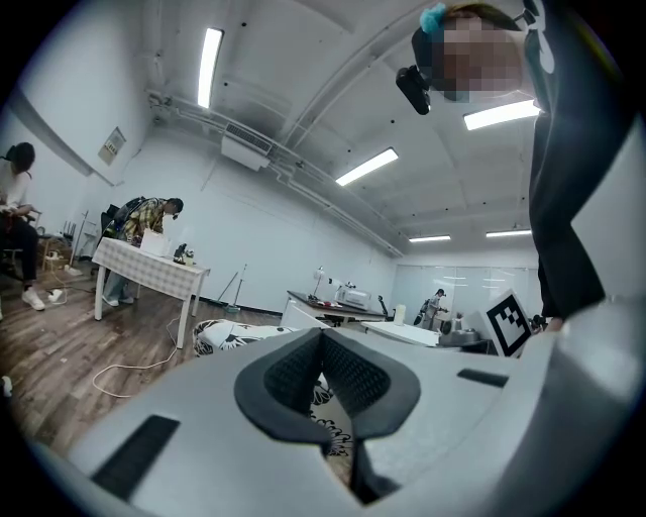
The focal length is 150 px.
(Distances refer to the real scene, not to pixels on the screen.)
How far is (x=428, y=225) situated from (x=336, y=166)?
3786 mm

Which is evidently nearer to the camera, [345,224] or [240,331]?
[240,331]

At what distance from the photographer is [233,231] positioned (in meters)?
2.79

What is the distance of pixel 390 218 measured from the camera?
5.08m

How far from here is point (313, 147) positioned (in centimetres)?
290.7

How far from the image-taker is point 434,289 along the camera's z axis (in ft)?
13.73

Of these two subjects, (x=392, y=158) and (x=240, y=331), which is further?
(x=392, y=158)

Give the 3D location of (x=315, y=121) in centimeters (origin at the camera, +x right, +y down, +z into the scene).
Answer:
(-8.8, -224.1, 207.5)

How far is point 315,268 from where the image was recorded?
12.519 feet

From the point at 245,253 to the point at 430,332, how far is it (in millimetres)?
3183

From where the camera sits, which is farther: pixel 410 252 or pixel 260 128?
pixel 410 252

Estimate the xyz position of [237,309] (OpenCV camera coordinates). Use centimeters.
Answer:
(-156.7, 104.7, 256.3)

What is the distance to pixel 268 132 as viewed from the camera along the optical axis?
2487mm

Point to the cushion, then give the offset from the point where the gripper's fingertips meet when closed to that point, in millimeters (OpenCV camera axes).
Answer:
(228, 334), offset (-96, 24, 12)

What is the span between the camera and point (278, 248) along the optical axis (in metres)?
3.31

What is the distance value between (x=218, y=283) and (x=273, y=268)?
1164 mm

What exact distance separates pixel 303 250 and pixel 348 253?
1506mm

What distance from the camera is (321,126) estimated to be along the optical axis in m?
2.35
